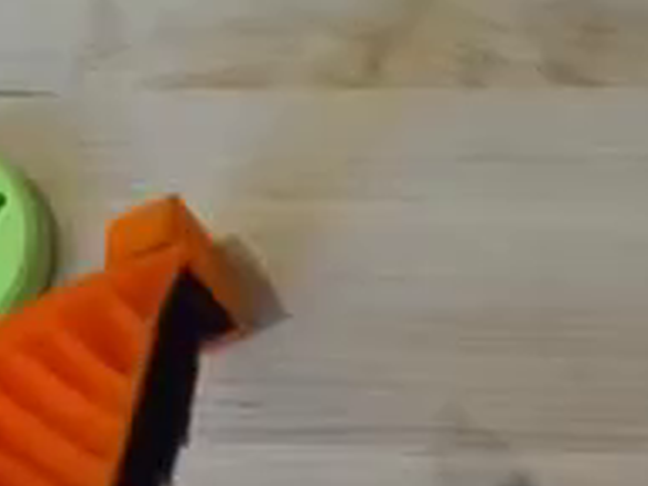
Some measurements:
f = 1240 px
What's the camera depth reading for the surface at <89, 217> in centimetres? Round it. Reply in plain English.
The surface at <89, 217> sits 47 centimetres from the camera.
What's the z-distance of the surface at <62, 163> from the camera in centimetres? Round it. Reply in plain English.
The surface at <62, 163> has a depth from the camera of 48 centimetres.
how far is the surface at <123, 153> from the surface at <551, 308> in real life
Answer in centimetres. Round it. Reply in plain English.
Straight-line distance, the surface at <551, 308> to the surface at <123, 153>: 17 centimetres.
what depth is the surface at <443, 420> at
Answer in centimetres. Round it. Reply in plain English.
From the viewpoint of this photo, the surface at <443, 420> is 41 centimetres away.
What is the depth value of the surface at <511, 254> in centimetres? Round it. Reply in plain English.
The picture puts the surface at <511, 254> at a depth of 43 centimetres.
Find the distance between the surface at <281, 362> and the camera. Answer in centimetres. Round it. Reply in plain English.
The z-distance from the camera to the surface at <281, 362> is 43 centimetres.
Given 76 centimetres, is the surface at <551, 308> nearer the camera than that? Write 1 for yes and 0 for no.
1
The surface at <123, 153> — depth in centimetres? Round it. Reply in plain English.
From where the picture was taken, the surface at <123, 153> is about 48 centimetres away.
